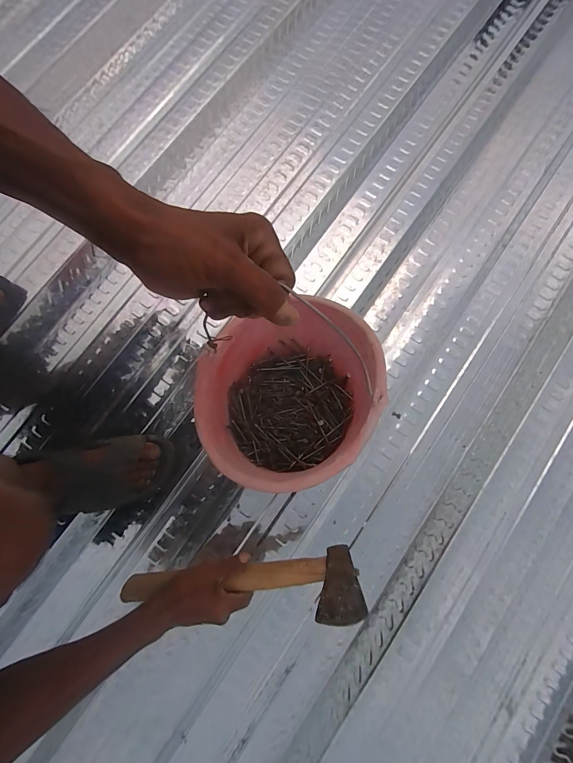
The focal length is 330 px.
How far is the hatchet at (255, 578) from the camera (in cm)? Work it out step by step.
Edges: (122, 602), (355, 569)
True size ≈ 31.4 cm
Apparent size = √((355 − 122)² + (602 − 569)²) = 235 px
Distance from the camera = focal length × true size / apparent size = 330 × 31.4 / 235 = 44.1 cm
